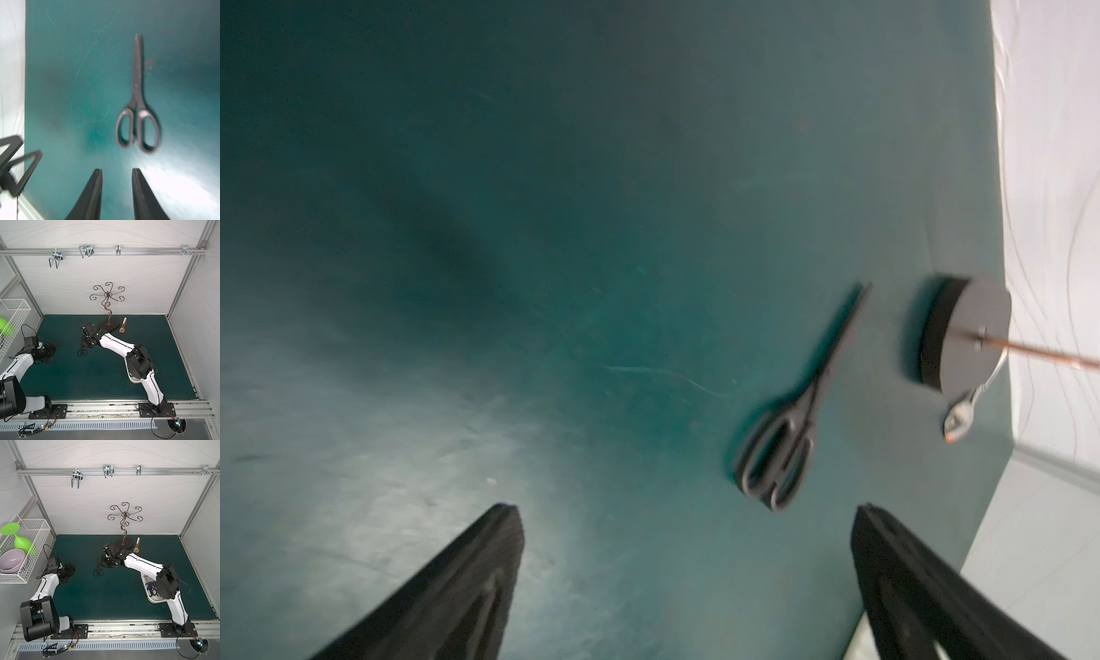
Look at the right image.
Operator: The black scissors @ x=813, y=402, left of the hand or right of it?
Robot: right
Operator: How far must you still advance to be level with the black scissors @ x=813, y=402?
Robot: 149 millimeters
